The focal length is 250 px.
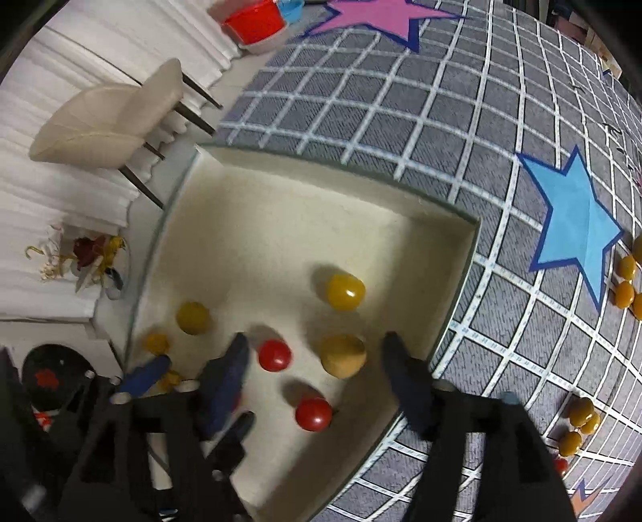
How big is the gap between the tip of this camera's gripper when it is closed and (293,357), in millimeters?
33

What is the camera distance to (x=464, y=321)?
0.409 feet

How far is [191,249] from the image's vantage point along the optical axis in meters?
0.19

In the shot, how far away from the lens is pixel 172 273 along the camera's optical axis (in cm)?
19.6

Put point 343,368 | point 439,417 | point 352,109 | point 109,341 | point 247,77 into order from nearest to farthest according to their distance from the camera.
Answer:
point 439,417, point 343,368, point 352,109, point 247,77, point 109,341

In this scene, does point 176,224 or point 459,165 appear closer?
point 459,165

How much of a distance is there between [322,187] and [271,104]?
11.7cm

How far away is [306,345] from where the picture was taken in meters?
0.15

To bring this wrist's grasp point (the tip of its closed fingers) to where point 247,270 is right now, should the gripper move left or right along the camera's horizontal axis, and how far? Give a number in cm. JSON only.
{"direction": "left", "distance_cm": 5.0}

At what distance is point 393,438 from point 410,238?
0.13m

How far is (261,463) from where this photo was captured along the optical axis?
5.93 inches

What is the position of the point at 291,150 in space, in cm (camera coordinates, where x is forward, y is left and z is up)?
(17.7, 1.9, 9.7)

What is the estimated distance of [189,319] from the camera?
158 millimetres

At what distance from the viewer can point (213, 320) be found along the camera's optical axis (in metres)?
0.18

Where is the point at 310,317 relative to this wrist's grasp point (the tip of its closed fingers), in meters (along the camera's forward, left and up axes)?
(0.023, 0.004, 0.010)

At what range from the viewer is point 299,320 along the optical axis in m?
0.15

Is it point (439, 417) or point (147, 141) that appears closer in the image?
point (439, 417)

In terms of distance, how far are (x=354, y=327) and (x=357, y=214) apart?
2.76 inches

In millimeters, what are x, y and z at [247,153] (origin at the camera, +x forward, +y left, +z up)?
(154, 48, 84)

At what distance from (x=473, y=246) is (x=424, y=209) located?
36mm

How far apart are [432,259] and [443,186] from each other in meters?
0.05

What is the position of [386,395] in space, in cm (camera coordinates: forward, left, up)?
(13.1, -4.3, -7.3)

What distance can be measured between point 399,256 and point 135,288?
1366 millimetres

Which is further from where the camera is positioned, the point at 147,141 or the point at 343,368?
the point at 147,141

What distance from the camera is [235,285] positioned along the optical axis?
173 mm

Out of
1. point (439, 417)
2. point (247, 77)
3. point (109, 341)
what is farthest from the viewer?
point (109, 341)

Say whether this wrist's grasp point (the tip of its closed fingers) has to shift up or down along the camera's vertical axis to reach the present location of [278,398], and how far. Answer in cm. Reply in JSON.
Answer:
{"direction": "down", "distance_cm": 4.8}
